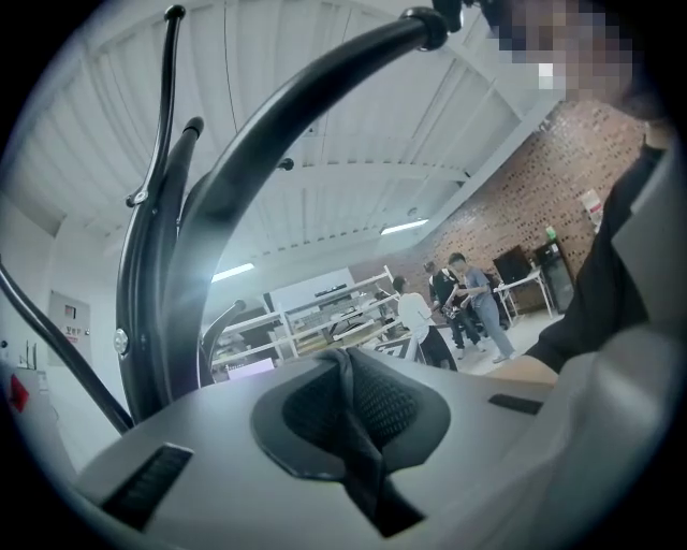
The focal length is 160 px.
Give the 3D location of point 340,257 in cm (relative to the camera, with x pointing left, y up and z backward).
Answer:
(11.1, 32.0, -342.0)

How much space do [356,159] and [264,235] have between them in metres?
1.600

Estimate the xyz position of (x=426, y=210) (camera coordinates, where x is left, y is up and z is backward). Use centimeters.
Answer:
(-178.8, 138.3, -324.1)

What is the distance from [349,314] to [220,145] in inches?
100.33

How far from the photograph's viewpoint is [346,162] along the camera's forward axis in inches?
62.77

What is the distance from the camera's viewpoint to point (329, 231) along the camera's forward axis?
2774 millimetres

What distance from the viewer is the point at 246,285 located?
2.829 meters

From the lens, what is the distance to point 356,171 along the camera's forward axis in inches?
65.38

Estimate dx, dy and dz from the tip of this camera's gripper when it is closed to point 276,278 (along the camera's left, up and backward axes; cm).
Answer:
(137.0, -7.4, -290.2)

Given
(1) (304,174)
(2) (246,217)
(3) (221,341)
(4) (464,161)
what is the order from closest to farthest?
(1) (304,174)
(2) (246,217)
(4) (464,161)
(3) (221,341)

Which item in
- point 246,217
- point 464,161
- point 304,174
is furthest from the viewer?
point 464,161

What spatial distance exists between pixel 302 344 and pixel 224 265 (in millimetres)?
1814

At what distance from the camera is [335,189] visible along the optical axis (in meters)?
1.926

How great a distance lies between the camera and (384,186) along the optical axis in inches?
85.71

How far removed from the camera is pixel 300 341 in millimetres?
2204

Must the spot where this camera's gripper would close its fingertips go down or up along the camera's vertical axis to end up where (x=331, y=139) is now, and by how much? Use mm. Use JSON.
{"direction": "up", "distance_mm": 1307}

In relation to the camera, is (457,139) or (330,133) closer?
(330,133)

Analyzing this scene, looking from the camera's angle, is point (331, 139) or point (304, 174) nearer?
point (331, 139)

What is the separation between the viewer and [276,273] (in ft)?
9.872

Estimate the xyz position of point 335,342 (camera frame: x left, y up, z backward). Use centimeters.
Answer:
(15.8, -104.3, -228.8)

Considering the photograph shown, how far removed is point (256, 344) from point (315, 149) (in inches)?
155.47

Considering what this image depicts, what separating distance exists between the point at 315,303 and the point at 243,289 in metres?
1.503

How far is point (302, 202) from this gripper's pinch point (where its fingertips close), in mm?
2100

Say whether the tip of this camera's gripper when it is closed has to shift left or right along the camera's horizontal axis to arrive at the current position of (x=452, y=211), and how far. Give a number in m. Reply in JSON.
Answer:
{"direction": "right", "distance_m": 2.246}

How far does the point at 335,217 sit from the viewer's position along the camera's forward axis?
2471 millimetres

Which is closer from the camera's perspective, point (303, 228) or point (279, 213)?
point (279, 213)

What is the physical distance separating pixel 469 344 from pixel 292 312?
3.065m
